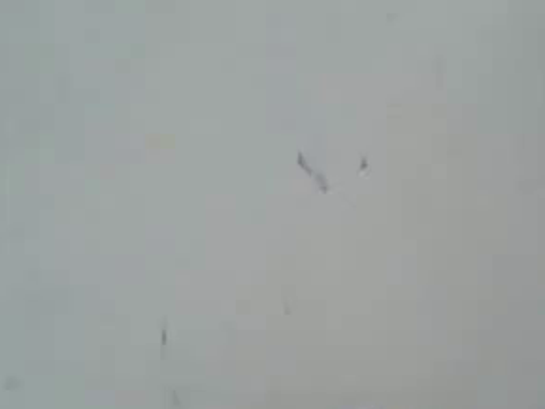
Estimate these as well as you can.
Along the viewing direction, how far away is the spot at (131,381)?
0.220 m
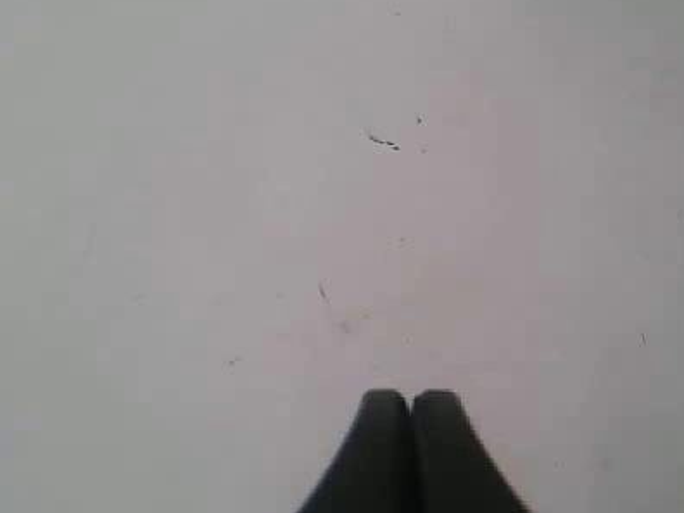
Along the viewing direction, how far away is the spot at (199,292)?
0.280 m
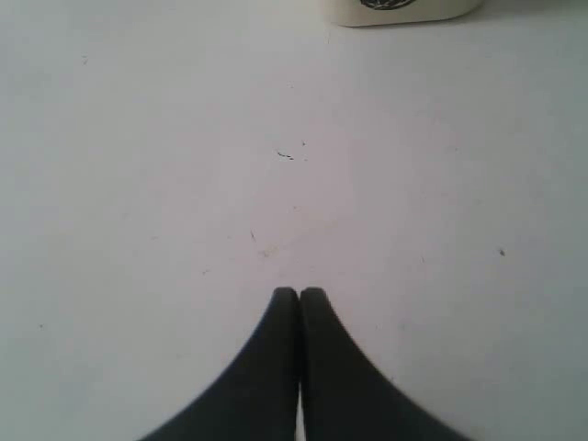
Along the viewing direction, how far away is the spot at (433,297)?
0.227 m
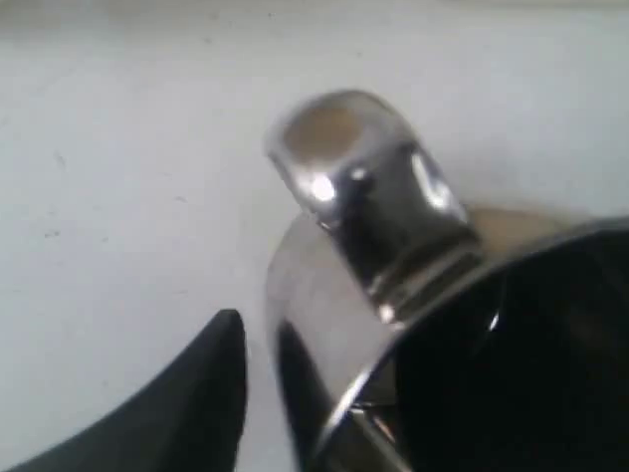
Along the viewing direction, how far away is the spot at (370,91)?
0.180 m
